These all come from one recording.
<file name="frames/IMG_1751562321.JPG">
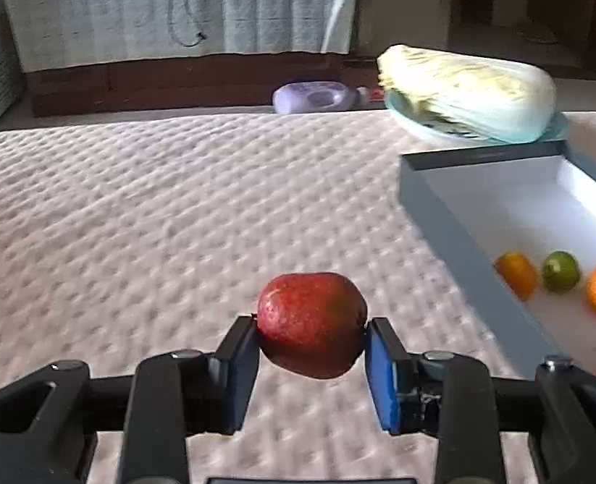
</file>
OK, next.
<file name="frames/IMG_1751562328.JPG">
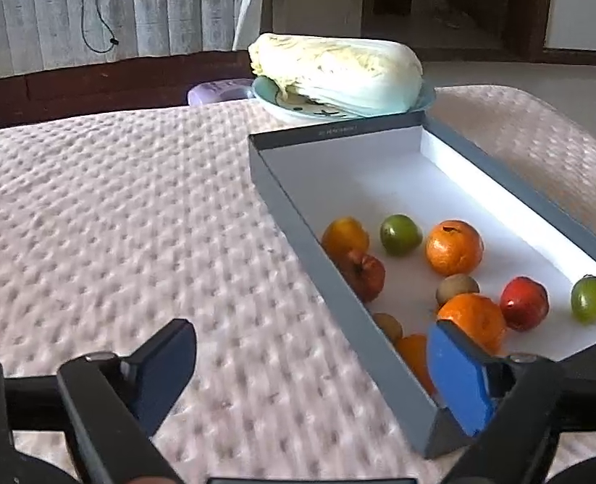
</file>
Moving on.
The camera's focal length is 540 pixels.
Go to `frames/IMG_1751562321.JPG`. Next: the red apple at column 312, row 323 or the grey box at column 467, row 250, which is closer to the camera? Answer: the red apple
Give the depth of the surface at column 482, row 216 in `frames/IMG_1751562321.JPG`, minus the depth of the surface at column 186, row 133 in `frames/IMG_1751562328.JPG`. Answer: -5.2 inches
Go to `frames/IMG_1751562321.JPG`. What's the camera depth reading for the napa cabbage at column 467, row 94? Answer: 20.5 inches
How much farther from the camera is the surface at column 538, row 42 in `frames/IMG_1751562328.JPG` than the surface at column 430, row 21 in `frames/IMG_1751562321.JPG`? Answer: 13.6 inches
